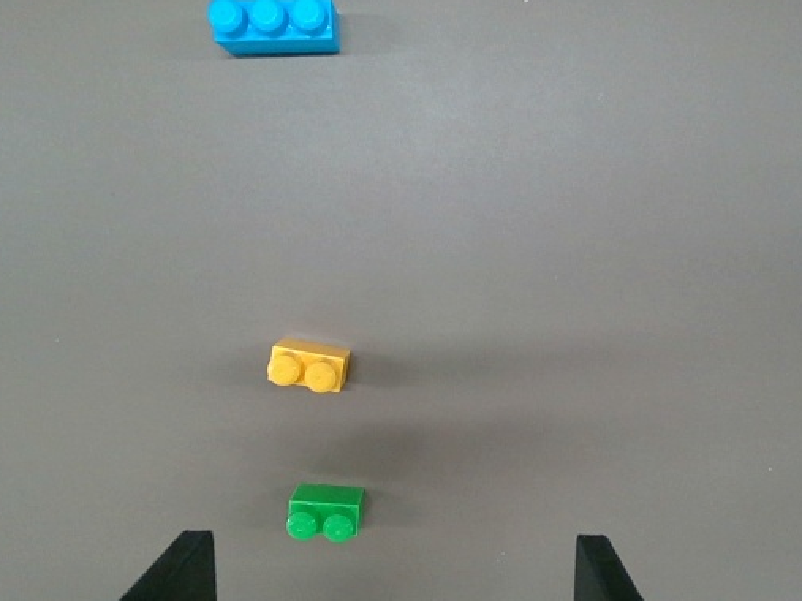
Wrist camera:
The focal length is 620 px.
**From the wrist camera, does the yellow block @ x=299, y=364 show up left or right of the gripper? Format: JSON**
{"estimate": "left"}

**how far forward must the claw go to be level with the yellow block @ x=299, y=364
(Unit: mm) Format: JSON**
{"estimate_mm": 357}

